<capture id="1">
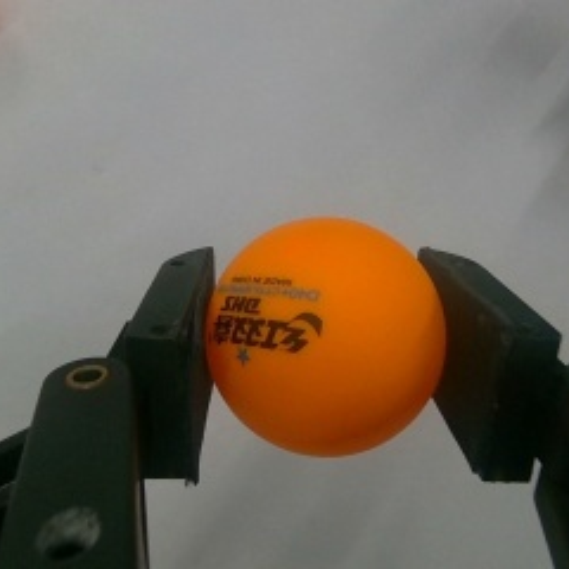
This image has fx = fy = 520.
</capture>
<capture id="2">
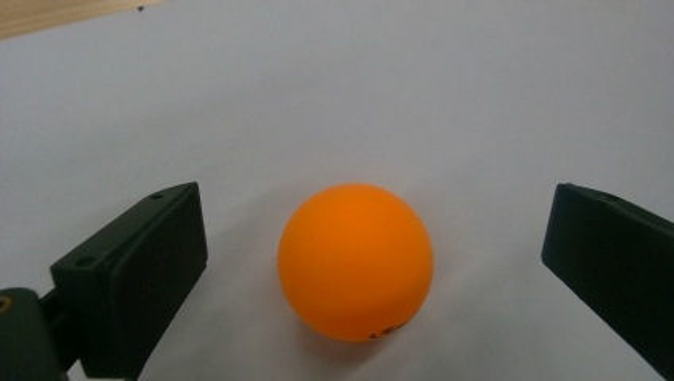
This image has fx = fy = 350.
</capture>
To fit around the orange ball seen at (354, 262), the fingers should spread 4cm.
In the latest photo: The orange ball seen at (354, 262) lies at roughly 8cm from the camera.
